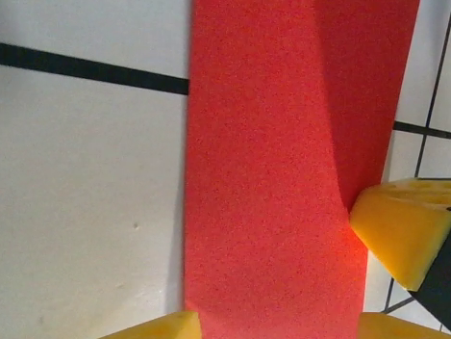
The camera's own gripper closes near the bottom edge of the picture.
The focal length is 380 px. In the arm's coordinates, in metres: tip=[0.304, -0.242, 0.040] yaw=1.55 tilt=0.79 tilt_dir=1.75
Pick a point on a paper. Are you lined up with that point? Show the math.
Paper: pixel (273, 198)
Going straight down, the gripper lands at: (205, 282)
Error right in the picture ≈ 0.028 m
Error up in the picture ≈ 0.020 m
Picture right, in the arm's axes = (cos(yaw), sin(yaw)) = (cos(1.55), sin(1.55)) = (0.021, 1.000)
Picture up, in the arm's axes = (-sin(yaw), cos(yaw)) = (-1.000, 0.021)
Move = error right * picture right + error up * picture up = 0.028 * (0.021, 1.000) + 0.020 * (-1.000, 0.021) = (-0.019, 0.028) m
New position = tip + move = (0.304, -0.242) + (-0.019, 0.028) = (0.285, -0.214) m
Length of the move = sqrt((-0.019)^2 + 0.028^2) = 0.034 m
Lined up (within 0.02 m)? 0.034 >= 0.02, so no
